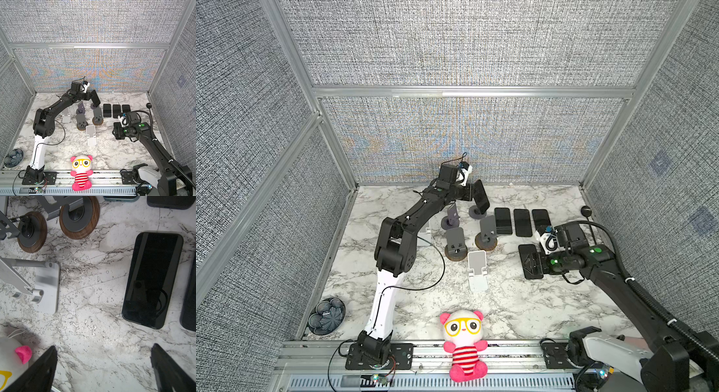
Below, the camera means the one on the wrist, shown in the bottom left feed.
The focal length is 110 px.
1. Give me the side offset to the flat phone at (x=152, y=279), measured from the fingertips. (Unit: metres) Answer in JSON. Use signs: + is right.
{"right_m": 0.09}
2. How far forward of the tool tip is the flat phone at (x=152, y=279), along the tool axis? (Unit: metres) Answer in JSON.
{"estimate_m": 0.11}
